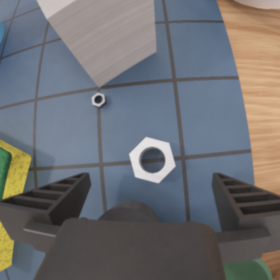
The block located at (101, 19) further away than the nut located at (97, 97)?

no

The spot at (254, 12) further away than the spot at (94, 57)?

yes

For this image, determine the depth of the spot at (255, 58). Answer in mm. A rough figure will do. Reply in plain English.

The estimated depth of the spot at (255, 58) from the camera is 141 millimetres.

